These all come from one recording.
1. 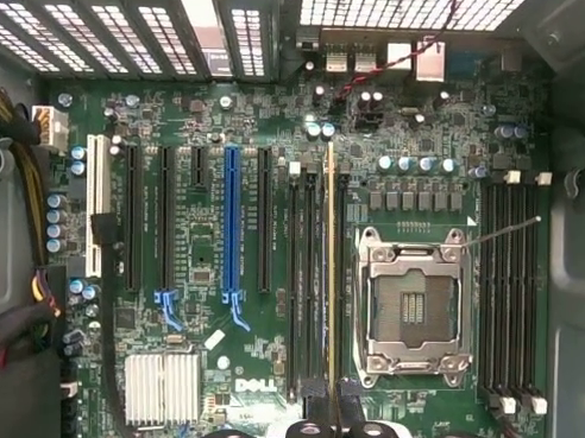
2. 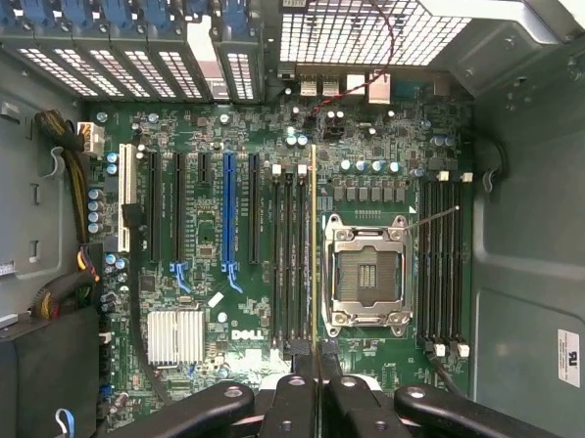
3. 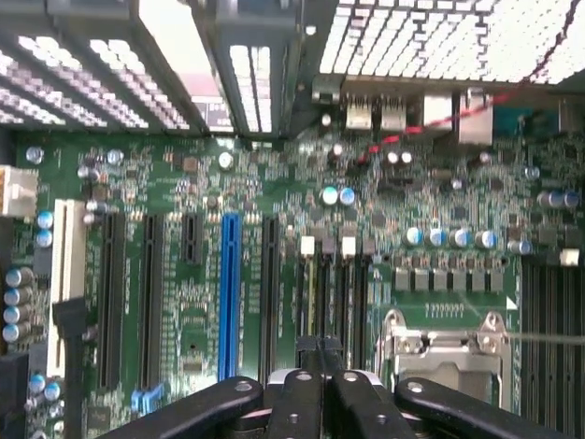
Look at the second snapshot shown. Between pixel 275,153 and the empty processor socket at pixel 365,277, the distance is 12.8 centimetres.
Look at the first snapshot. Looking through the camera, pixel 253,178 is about 29.9 centimetres away.
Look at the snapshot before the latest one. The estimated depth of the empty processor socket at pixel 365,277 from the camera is 32.4 centimetres.
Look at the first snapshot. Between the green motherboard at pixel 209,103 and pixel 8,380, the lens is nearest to pixel 8,380.
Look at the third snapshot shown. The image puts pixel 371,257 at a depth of 18.3 centimetres.
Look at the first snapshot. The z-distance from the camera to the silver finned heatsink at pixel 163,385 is 28.6 centimetres.
